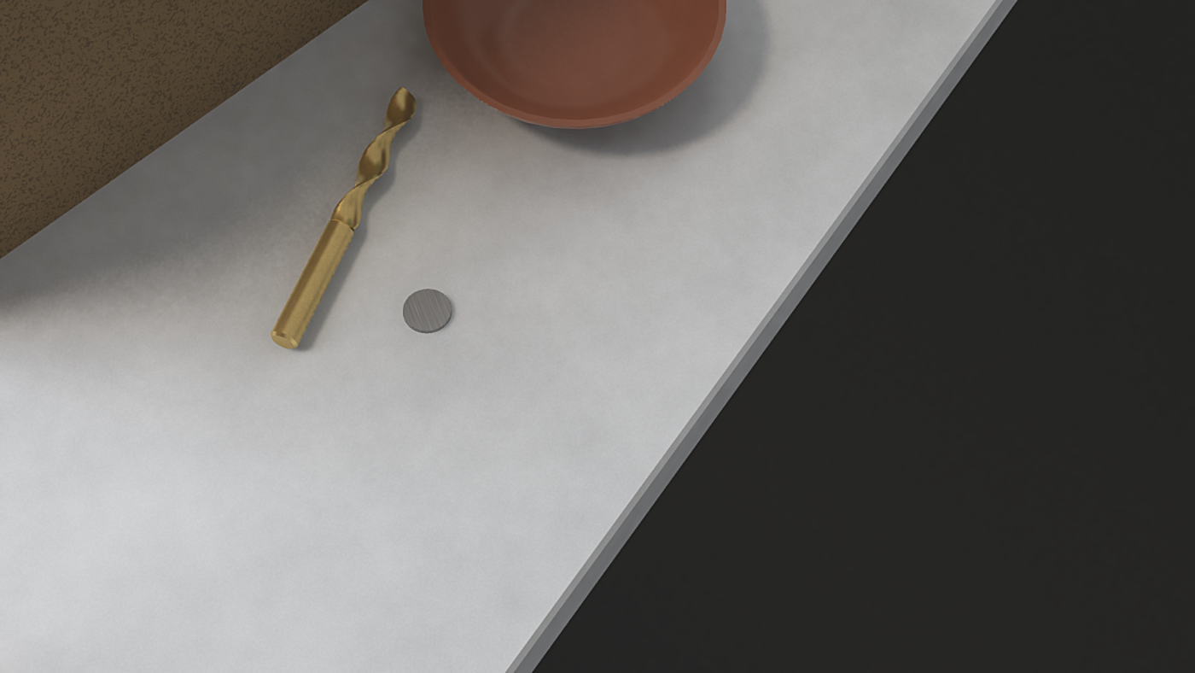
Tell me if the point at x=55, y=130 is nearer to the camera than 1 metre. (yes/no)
yes
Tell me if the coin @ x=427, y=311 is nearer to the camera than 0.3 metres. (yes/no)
no
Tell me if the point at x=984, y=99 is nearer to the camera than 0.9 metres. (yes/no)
no
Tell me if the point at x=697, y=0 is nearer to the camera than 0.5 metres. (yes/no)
no
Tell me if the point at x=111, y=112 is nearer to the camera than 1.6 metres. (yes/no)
yes
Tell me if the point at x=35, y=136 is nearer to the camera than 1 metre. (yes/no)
yes
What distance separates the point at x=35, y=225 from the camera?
The range from the camera to the point at x=35, y=225 is 0.677 metres.
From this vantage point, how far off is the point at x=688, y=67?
In camera coordinates, the point at x=688, y=67 has a depth of 0.701 metres.
